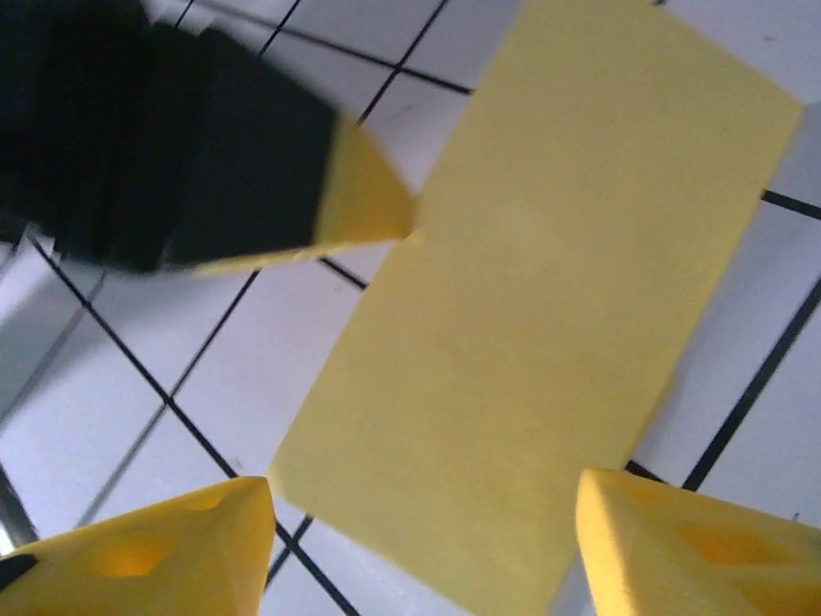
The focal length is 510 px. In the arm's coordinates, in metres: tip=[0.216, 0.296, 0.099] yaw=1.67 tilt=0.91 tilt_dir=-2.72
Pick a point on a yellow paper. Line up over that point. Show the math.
Yellow paper: pixel (506, 353)
Spot straight below the gripper: (513, 506)
Gap right in the picture ≈ 0.005 m
Gap up in the picture ≈ 0.045 m
Picture right, in the arm's axes = (cos(yaw), sin(yaw)) = (cos(1.67), sin(1.67)) = (-0.099, 0.995)
Picture up, in the arm's axes = (-sin(yaw), cos(yaw)) = (-0.995, -0.099)
Move = gap right * picture right + gap up * picture up = 0.005 * (-0.099, 0.995) + 0.045 * (-0.995, -0.099) = (-0.045, 0.001) m
Goal = tip + move = (0.216, 0.296) + (-0.045, 0.001) = (0.171, 0.297) m
Distance to move = sqrt((-0.045)^2 + 0.001^2) = 0.045 m
Lined up already (within 0.02 m)? 0.045 >= 0.02, so no
